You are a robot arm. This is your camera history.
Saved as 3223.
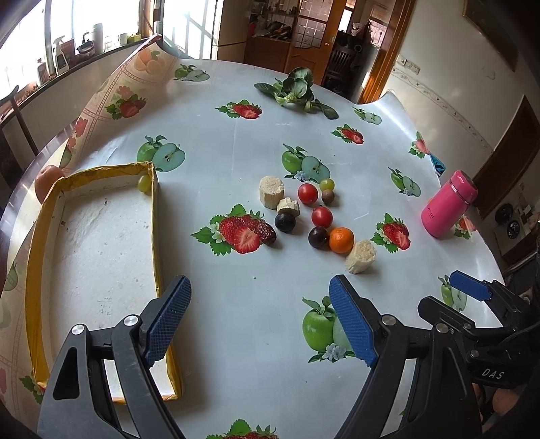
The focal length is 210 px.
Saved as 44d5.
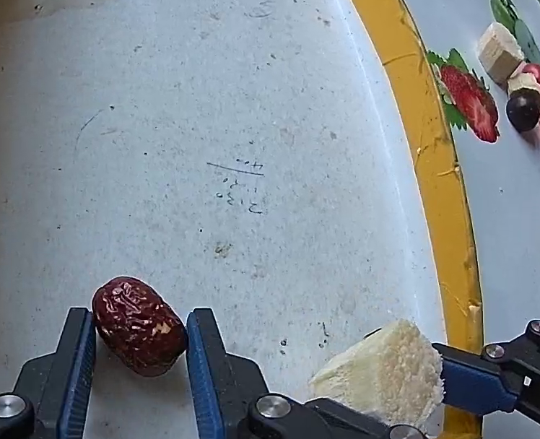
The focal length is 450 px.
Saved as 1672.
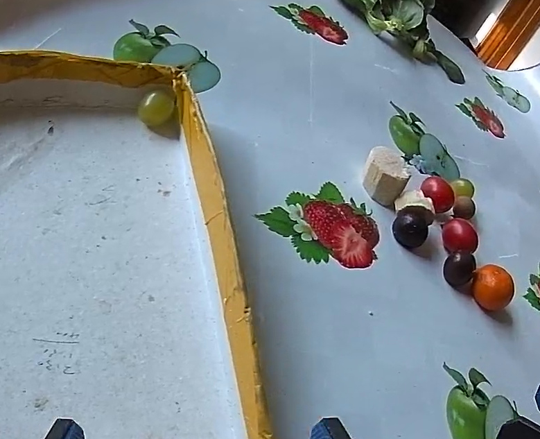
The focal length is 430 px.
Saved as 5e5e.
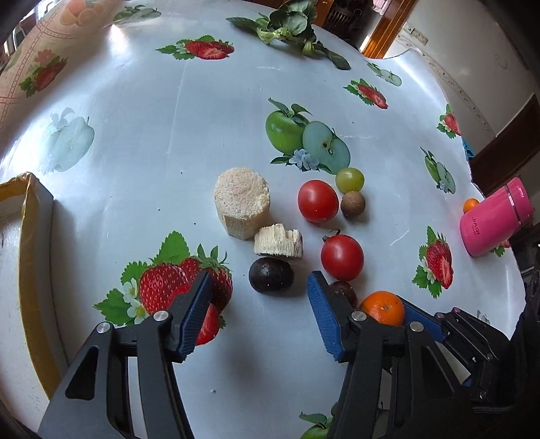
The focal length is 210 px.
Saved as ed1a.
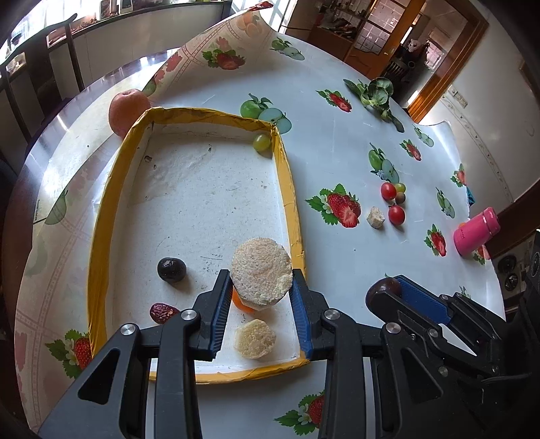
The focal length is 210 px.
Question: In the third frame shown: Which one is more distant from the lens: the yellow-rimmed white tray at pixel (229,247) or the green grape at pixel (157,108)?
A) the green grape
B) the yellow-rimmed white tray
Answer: A) the green grape

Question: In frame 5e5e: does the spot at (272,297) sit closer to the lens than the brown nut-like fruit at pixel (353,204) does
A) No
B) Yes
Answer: B) Yes

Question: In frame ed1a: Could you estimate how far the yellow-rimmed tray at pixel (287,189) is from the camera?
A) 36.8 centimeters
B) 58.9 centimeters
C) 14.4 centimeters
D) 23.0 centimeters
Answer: D) 23.0 centimeters

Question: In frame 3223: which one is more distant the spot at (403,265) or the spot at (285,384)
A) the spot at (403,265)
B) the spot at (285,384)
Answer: A) the spot at (403,265)

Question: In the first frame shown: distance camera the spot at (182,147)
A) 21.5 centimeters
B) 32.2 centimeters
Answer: B) 32.2 centimeters

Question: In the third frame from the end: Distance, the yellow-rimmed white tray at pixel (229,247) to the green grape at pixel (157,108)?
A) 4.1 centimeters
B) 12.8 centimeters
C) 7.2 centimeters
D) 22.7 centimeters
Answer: B) 12.8 centimeters

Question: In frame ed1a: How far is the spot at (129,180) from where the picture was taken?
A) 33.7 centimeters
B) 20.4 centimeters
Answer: B) 20.4 centimeters

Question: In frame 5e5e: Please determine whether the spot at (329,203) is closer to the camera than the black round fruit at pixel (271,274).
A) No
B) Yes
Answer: A) No

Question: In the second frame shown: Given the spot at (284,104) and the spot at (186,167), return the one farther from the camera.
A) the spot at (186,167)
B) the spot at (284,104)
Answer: B) the spot at (284,104)

